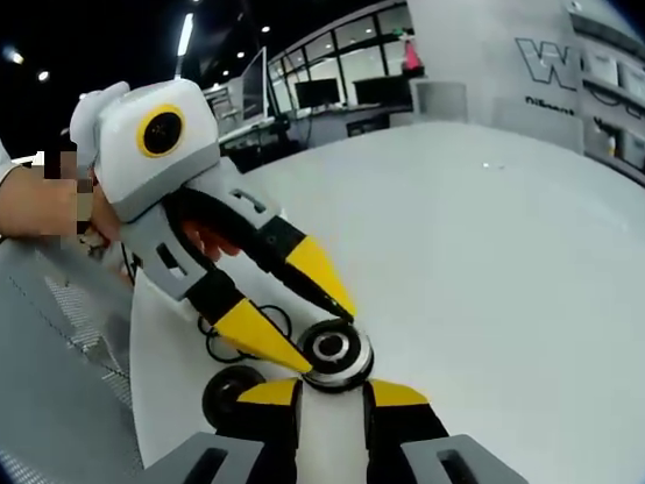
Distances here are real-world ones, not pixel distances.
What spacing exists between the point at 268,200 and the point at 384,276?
10.5 centimetres

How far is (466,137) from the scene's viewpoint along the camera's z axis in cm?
59.1

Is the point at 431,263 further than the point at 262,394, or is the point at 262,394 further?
the point at 431,263

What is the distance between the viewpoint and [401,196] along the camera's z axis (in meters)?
0.302

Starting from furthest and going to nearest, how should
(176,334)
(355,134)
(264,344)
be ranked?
1. (355,134)
2. (176,334)
3. (264,344)

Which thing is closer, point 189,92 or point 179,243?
point 189,92

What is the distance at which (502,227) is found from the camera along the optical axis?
20.8 cm

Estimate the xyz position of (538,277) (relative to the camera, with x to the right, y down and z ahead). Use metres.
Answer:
(0.176, 0.025, 0.142)

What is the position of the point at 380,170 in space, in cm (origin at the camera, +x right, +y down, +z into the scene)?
(9.8, -12.4, 40.3)

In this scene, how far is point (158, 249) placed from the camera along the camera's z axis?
0.106m

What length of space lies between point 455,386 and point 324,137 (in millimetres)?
2288

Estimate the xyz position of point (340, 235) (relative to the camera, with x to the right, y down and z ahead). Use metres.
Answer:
(0.018, -0.006, 0.247)

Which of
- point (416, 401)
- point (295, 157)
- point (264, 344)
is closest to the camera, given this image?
point (416, 401)

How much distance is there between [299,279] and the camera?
0.129 metres

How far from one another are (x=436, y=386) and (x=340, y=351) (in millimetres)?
56

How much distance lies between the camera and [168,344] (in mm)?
162

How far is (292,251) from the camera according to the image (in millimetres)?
126

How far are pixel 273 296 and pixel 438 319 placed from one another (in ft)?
0.412

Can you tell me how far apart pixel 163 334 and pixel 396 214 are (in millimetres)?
264

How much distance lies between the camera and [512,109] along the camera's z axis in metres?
0.738

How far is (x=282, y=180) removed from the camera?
1.494ft

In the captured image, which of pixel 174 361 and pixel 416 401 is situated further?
pixel 174 361

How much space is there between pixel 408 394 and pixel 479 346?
2.90 inches
